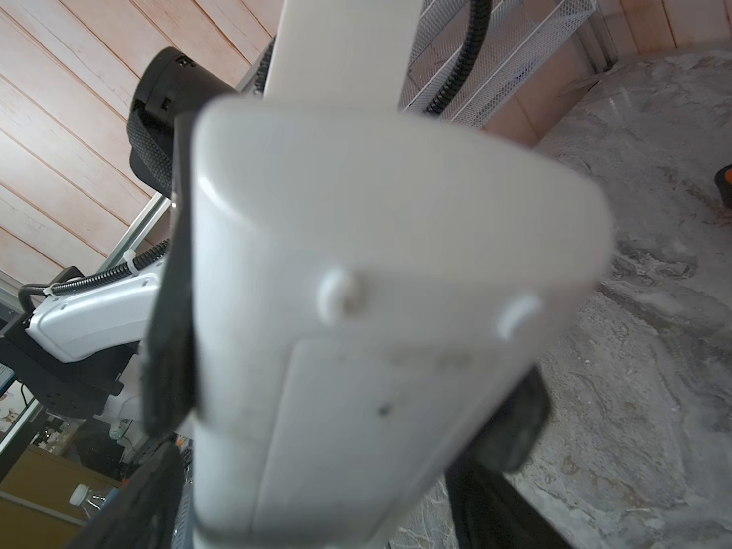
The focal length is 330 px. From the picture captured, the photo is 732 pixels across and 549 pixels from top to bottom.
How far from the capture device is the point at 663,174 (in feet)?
1.52

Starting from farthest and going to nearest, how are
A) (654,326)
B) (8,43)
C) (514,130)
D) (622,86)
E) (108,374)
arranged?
(514,130) > (622,86) > (8,43) > (654,326) > (108,374)

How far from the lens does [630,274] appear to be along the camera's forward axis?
0.42 metres

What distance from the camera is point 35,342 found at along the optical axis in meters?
0.26

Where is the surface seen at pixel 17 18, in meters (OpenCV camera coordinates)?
(-0.516, -0.358, 0.406)

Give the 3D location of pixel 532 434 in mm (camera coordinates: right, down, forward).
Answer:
(24, 22, 55)

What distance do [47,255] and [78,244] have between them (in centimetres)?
6.2

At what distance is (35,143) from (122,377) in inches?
17.64

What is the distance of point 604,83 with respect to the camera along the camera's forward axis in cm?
63.5

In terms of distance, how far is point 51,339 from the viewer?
0.832 ft

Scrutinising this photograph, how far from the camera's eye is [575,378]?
1.270ft

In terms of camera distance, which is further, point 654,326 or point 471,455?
point 654,326

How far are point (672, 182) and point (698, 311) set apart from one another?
0.548ft

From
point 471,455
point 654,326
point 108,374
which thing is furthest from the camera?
point 654,326

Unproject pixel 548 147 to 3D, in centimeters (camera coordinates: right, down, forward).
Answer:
(30.5, -20.4, 62.9)

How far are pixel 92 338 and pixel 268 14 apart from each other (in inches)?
20.12

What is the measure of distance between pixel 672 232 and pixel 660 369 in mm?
153

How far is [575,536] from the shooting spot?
31.5cm

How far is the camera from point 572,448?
0.35 m

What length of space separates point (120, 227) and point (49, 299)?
13.54 inches

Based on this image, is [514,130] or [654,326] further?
[514,130]

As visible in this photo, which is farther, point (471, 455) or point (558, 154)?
point (558, 154)

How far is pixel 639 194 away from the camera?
0.47m
